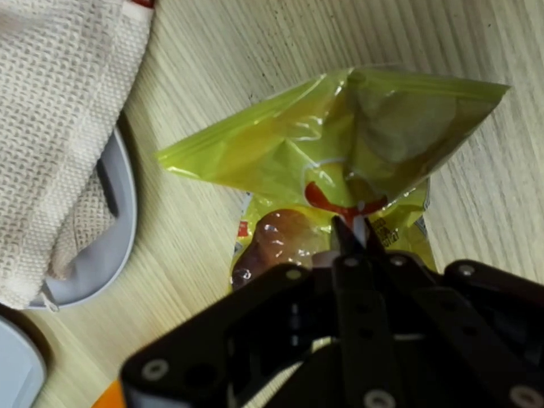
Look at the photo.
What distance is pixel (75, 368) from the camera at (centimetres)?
40.0cm

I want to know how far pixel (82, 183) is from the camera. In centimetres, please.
25.6cm

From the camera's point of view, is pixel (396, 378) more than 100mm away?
No

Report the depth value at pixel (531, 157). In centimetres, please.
20.0cm

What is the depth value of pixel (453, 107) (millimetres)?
141mm

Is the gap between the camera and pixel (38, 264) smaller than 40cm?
Yes

